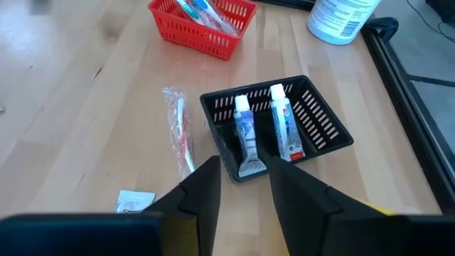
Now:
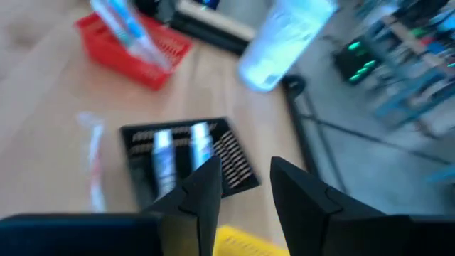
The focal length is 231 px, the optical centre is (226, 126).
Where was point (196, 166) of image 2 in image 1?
[278, 127]
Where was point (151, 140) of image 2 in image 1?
[232, 105]
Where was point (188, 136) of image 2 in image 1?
[267, 98]
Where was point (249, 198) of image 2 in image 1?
[338, 159]
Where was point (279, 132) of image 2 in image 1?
[366, 87]
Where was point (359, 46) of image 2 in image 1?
out of view
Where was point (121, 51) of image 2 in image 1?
[190, 25]
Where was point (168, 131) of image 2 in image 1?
[247, 95]
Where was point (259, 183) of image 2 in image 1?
[350, 142]
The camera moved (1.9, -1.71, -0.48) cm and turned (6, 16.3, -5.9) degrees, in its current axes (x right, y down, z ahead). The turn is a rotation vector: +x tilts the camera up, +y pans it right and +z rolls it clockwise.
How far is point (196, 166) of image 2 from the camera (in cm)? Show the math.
Match in image 1: (278, 127)
Lens distortion: small
Corrected for the turn = (278, 127) rotated by (-6, -16.3, 5.9) degrees = (210, 153)
Parallax in x = 210 − 196 = 14 px
Pixels from centre = 210 − 226 = -16 px
Depth = (focal length × move right − pixels from centre × move ahead) / parallax = (231 × 1.9 − (-16) × (-0.48)) / 14 = (438.9 − 7.68) / 14 = 431.22 / 14 = 30.8 cm
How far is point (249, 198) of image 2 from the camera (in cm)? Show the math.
Match in image 1: (338, 159)
Lens distortion: small
Corrected for the turn = (338, 159) rotated by (-6, -16.3, 5.9) degrees = (262, 188)
Parallax in x = 262 − 249 = 13 px
Pixels from centre = 262 − 226 = 36 px
Depth = (focal length × move right − pixels from centre × move ahead) / parallax = (231 × 1.9 − 36 × (-0.48)) / 13 = (438.9 − (-17.28)) / 13 = 456.18 / 13 = 35.1 cm
